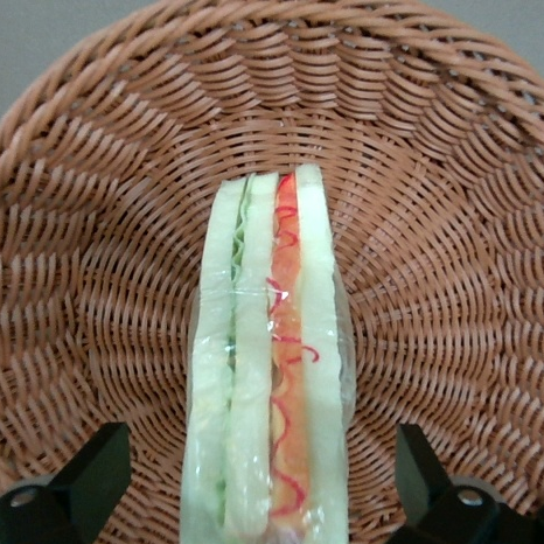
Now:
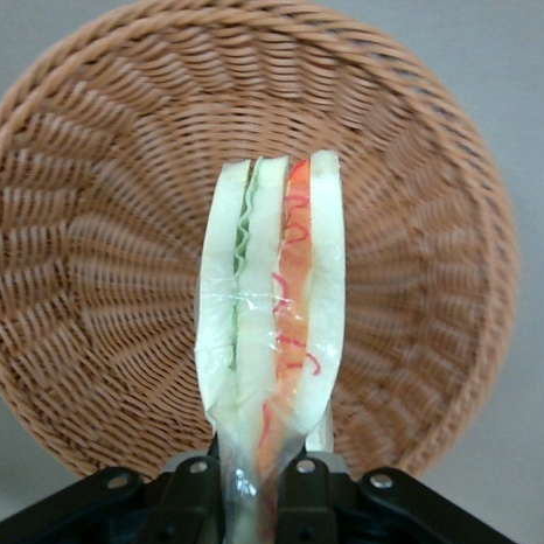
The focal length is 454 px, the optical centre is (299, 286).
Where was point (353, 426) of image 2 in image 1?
hidden
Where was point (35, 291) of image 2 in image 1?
[35, 332]
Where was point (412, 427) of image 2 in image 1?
hidden
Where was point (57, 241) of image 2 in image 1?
[68, 272]
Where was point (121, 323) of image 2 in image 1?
[137, 375]
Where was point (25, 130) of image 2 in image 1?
[45, 135]
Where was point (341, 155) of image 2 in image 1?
[420, 190]
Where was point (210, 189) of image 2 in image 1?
hidden
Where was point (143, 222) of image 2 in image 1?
[175, 256]
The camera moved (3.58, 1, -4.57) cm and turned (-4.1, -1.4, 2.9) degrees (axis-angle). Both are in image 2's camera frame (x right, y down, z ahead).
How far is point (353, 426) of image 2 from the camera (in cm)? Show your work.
In image 1: hidden, so can't triangulate
Estimated depth ≈ 29.1 cm
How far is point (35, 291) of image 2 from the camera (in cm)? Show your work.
In image 1: (35, 332)
Lens distortion: small
Corrected for the turn = (35, 332) rotated by (4.1, 1.4, -2.9) degrees = (53, 312)
Disparity in y = 312 - 291 = 21 px
Pixels from centre = 312 - 286 = 26 px
Depth = (focal length × move down - pixels from centre × move ahead) / disparity = (454 × 1 - 26 × (-4.57)) / 21 = (454 - (-118.82)) / 21 = 572.82 / 21 = 27.3 cm
